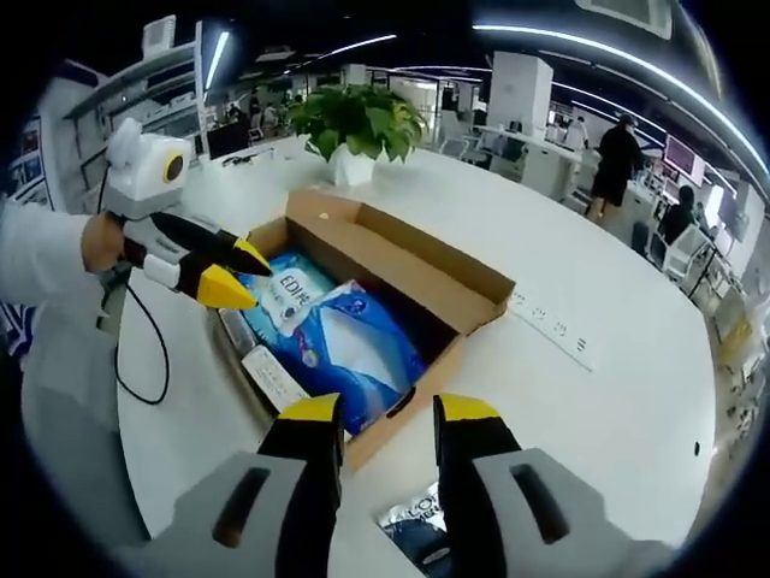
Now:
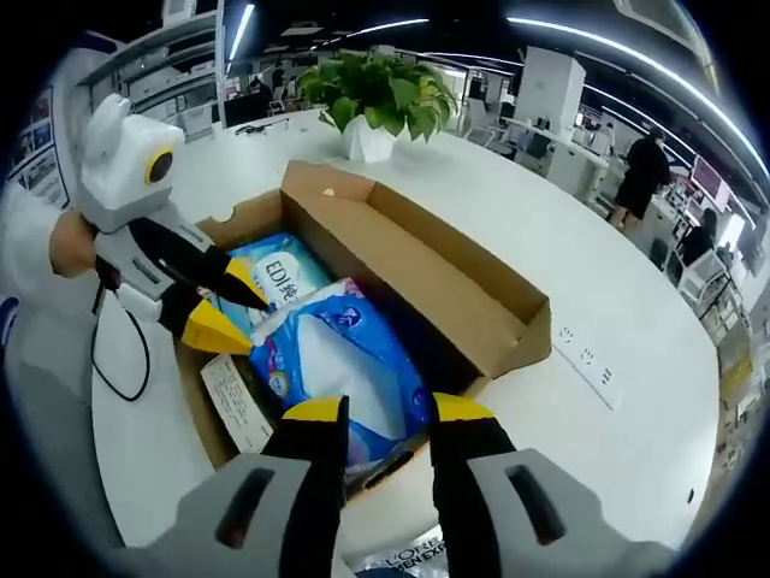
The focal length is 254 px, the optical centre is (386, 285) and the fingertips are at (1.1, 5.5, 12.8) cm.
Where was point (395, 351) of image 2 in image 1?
[394, 327]
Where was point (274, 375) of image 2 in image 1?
[306, 352]
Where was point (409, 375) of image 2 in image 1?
[406, 343]
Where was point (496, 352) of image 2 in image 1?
[469, 320]
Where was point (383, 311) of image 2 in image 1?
[381, 301]
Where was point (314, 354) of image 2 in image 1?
[334, 334]
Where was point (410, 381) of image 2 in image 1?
[407, 347]
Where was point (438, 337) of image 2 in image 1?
[425, 313]
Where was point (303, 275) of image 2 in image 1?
[312, 284]
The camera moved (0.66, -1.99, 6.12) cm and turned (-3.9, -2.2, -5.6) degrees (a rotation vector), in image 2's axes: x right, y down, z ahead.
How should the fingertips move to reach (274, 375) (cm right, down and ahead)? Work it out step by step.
Match in image 1: (306, 352)
Lens distortion: too large to triangulate
Estimated depth ≈ 14.0 cm
Right of the camera ≈ -7.0 cm
Down from the camera ≈ 5.6 cm
Offset = (right, down, depth) - fingertips = (-7.0, 5.6, 14.0) - (1.1, 5.5, 12.8) = (-8.1, 0.1, 1.2) cm
Would closing now pinch that exact spot? no
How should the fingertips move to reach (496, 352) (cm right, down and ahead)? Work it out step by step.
Match in image 1: (469, 320)
Lens distortion: too large to triangulate
Estimated depth ≈ 16.0 cm
Right of the camera ≈ 7.6 cm
Down from the camera ≈ 4.6 cm
Offset = (right, down, depth) - fingertips = (7.6, 4.6, 16.0) - (1.1, 5.5, 12.8) = (6.5, -0.9, 3.2) cm
Would closing now pinch that exact spot? no
